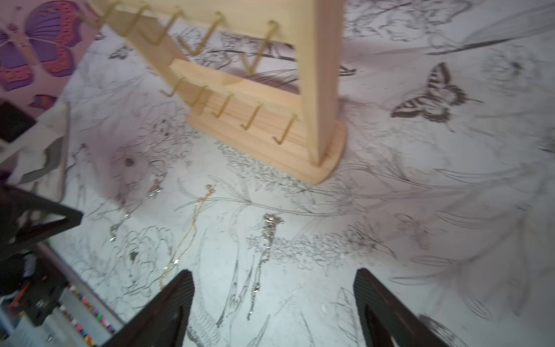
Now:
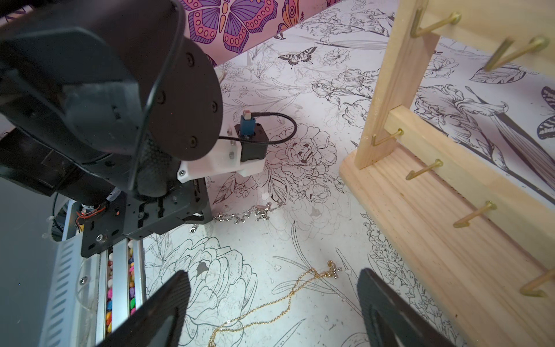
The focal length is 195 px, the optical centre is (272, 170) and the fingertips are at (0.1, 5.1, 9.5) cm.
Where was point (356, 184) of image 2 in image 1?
[202, 126]
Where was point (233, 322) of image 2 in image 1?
[169, 265]
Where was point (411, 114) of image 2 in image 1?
[184, 62]
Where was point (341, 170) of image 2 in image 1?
[190, 123]
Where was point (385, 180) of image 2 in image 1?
[216, 110]
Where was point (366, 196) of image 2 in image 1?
[210, 129]
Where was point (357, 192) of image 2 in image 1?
[206, 130]
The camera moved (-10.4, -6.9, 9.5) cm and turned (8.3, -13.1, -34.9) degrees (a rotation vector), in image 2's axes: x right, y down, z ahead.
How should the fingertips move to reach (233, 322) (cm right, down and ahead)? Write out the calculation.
Same point in image 1: (169, 265)
Lens distortion: small
Without the rotation = (169, 265) rotated by (-8.3, 13.1, 34.9) degrees = (174, 226)
Disparity in y = 226 - 322 = -96 px
Pixels from centre = 226 - 170 = 56 px
Depth = (focal length * move down - pixels from centre * move ahead) / disparity = (195 * (-6.9) - 56 * 9.5) / (-96) = (-1345.5 - 532) / (-96) = -1877.5 / (-96) = 19.6 cm
Right of the camera ≈ -3.9 cm
Down from the camera ≈ 14.3 cm
From the fingertips = (right, down, depth) - fingertips = (-3.9, 14.3, 19.6) - (0.1, 5.1, 9.5) = (-4.0, 9.2, 10.1) cm
Would closing now pinch that exact spot? no
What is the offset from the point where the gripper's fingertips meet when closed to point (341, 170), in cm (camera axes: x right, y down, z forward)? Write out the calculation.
Same point in image 1: (190, 123)
Lens distortion: small
Without the rotation = (190, 123) rotated by (-8.3, 13.1, 34.9) degrees = (267, 130)
Disparity in x = 267 - 341 = -74 px
Pixels from centre = 267 - 272 = -5 px
Depth = (focal length * move right - pixels from centre * move ahead) / disparity = (195 * (-10.4) - (-5) * 9.5) / (-74) = (-2028 - (-47.5)) / (-74) = -1980.5 / (-74) = 26.8 cm
Right of the camera = (x - centre x) * depth / focal length = (341 - 272) * 26.8 / 195 = 9.5 cm
Down from the camera = (y - centre y) * depth / focal length = (170 - 170) * 26.8 / 195 = 0.0 cm
From the fingertips = (right, down, depth) - fingertips = (9.5, 0.0, 26.8) - (0.1, 5.1, 9.5) = (9.4, -5.1, 17.3) cm
Would closing now pinch that exact spot? no
